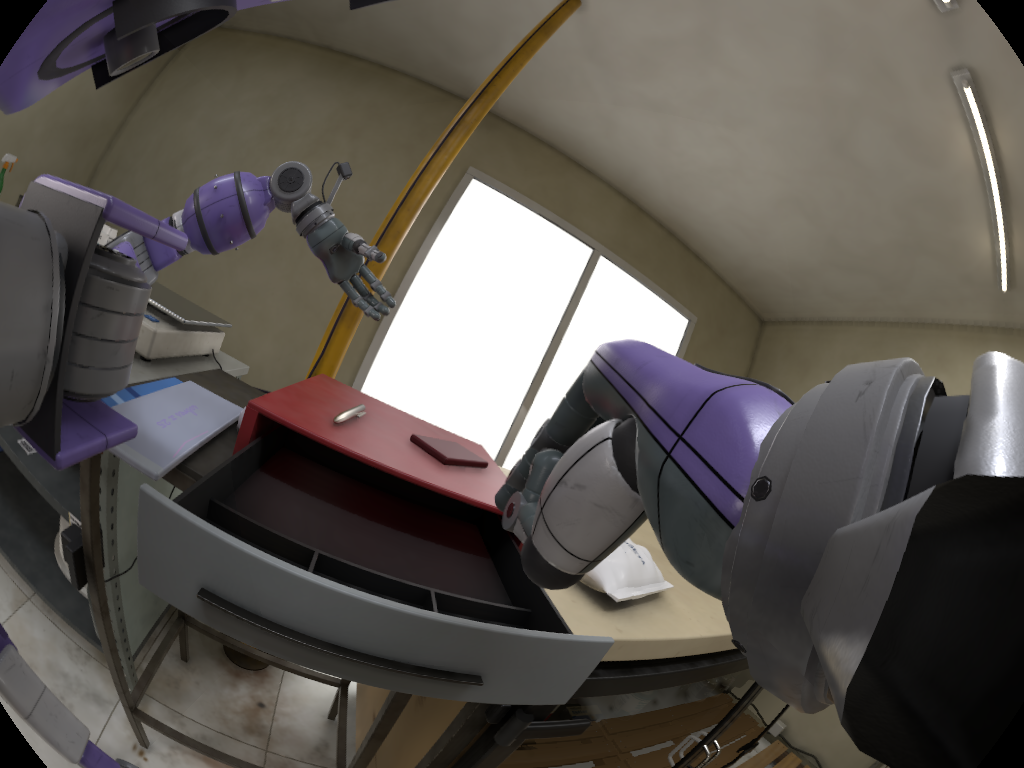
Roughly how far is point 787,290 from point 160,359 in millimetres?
3145

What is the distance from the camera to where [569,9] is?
824mm

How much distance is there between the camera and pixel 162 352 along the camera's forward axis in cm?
47.8

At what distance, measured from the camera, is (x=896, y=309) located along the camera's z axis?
1323 millimetres

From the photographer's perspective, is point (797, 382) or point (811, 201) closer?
point (811, 201)

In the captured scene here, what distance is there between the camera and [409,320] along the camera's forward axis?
1.808 m

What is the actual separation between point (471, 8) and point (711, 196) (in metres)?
1.608

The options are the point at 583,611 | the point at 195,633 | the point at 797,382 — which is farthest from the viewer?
the point at 797,382

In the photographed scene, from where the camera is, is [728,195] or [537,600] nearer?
[537,600]

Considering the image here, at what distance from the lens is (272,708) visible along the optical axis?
2.025ft

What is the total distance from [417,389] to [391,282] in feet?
1.900

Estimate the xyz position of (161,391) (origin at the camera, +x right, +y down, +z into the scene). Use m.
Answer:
(-0.472, 0.010, 0.327)

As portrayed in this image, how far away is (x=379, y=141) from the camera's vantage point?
1.640 m

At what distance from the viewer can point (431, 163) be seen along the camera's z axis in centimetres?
78.9

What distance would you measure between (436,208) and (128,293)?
6.183ft

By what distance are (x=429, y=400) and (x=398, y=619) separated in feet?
5.773

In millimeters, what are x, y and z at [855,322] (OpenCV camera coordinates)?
(2434, -436, 1729)

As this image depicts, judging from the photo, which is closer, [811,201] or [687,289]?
[811,201]

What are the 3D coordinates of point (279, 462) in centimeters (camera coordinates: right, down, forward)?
(-29.0, 9.8, 38.3)

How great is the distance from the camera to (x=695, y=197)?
1.749 meters

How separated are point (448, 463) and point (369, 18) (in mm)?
2311

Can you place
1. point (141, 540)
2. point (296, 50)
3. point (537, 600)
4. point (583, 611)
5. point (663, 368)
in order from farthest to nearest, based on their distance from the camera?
point (296, 50) > point (583, 611) > point (537, 600) > point (141, 540) > point (663, 368)

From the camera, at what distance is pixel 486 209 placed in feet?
6.078
